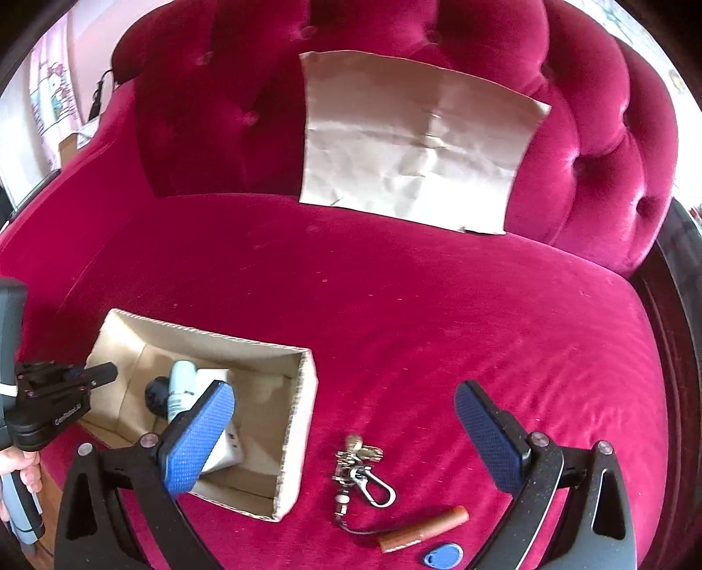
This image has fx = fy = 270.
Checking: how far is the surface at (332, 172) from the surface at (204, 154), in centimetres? 25.3 cm
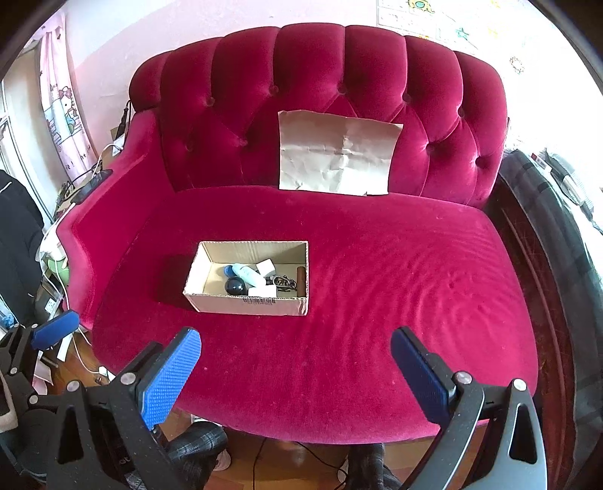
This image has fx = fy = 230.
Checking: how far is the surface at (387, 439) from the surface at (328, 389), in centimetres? 15.8 cm
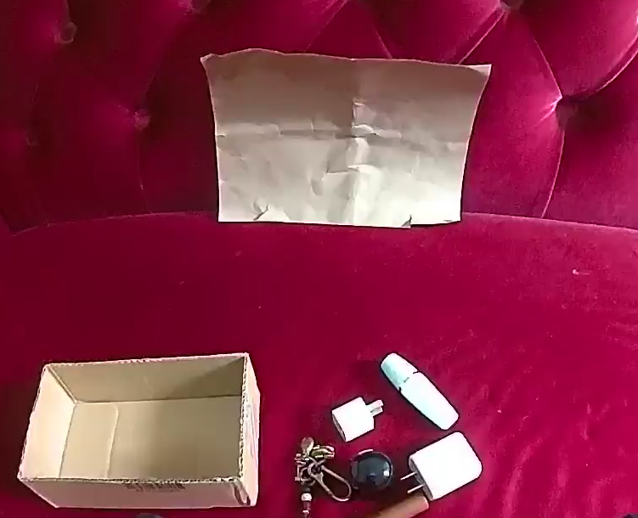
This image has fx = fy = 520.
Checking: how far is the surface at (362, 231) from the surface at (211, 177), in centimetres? 21.3 cm
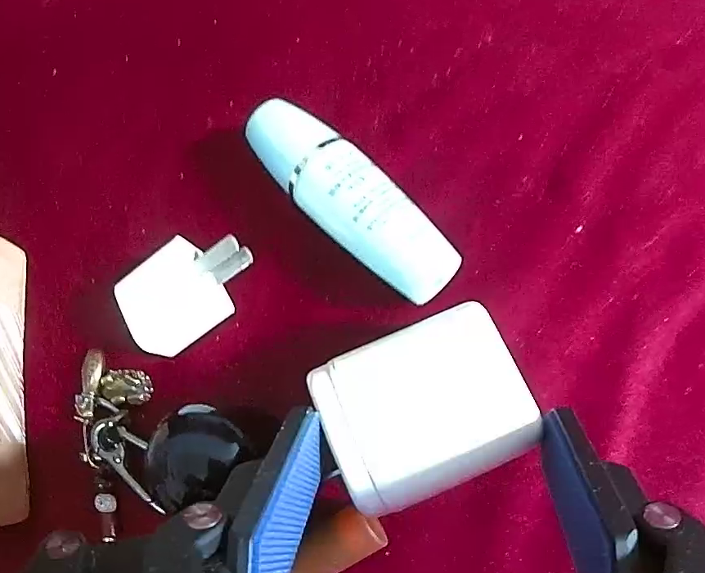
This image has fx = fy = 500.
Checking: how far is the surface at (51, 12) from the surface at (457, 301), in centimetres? 30.9 cm
